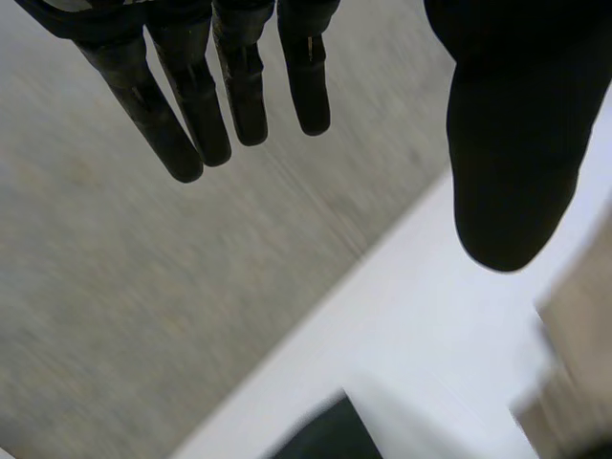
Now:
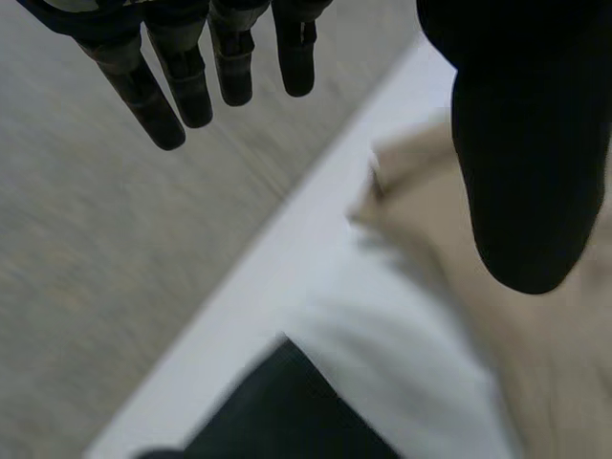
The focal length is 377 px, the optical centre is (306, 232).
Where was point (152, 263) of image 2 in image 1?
[239, 305]
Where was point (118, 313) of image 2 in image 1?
[207, 345]
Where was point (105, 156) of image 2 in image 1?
[213, 213]
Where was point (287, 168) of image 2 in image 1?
[364, 229]
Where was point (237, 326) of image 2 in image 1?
[305, 374]
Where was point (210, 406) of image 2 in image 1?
[275, 444]
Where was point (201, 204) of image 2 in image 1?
[285, 257]
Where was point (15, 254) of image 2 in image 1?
[139, 288]
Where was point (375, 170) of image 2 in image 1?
hidden
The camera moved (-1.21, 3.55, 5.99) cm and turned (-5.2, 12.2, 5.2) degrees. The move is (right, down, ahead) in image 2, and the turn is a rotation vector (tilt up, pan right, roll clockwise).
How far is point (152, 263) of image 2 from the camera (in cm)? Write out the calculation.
Same point in image 1: (239, 305)
Lens distortion: small
Corrected for the turn = (239, 305) rotated by (5.2, -12.2, -5.2) degrees = (159, 283)
Disparity in y = 283 − 263 = 20 px
Pixels from centre = 283 − 232 = 51 px
Depth = (focal length × move down − pixels from centre × move ahead) ÷ disparity = (377 × 3.55 − 51 × 5.99) ÷ 20 = (1338.35 − 305.49) ÷ 20 = 1032.86 ÷ 20 = 51.6 cm
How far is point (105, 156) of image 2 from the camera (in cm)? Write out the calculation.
Same point in image 1: (213, 213)
Lens distortion: small
Corrected for the turn = (213, 213) rotated by (5.2, -12.2, -5.2) degrees = (117, 189)
Disparity in y = 189 − 156 = 33 px
Pixels from centre = 189 − 232 = -43 px
Depth = (focal length × move down − pixels from centre × move ahead) ÷ disparity = (377 × 3.55 − (-43) × 5.99) ÷ 33 = (1338.35 − (-257.57)) ÷ 33 = 1595.92 ÷ 33 = 48.4 cm
